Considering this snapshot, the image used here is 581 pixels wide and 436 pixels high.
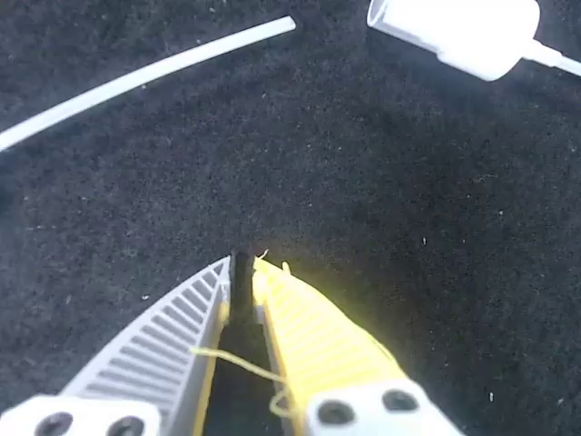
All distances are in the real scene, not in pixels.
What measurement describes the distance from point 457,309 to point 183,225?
0.305 feet

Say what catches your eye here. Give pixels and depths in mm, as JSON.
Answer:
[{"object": "thin white tube", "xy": [146, 74], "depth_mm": 118}]

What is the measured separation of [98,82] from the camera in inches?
4.56

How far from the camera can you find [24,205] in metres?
0.114

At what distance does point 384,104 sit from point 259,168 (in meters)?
0.045

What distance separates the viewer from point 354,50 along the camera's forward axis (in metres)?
0.127

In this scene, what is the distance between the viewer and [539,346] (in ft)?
0.469

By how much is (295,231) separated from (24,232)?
0.076 m

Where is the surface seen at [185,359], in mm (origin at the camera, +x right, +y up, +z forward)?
(-19, -30, 83)

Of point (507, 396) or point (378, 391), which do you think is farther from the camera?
point (507, 396)

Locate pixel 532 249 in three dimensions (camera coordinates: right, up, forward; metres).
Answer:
(0.086, -0.013, 0.141)

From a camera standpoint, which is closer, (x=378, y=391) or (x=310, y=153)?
(x=378, y=391)

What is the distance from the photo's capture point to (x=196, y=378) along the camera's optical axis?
83 millimetres

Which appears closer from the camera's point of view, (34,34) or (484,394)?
(34,34)

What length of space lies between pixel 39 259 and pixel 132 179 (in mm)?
33

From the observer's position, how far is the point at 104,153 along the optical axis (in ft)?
0.383

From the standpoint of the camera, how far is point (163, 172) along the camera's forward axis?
119 millimetres

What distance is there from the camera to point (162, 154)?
0.119 meters
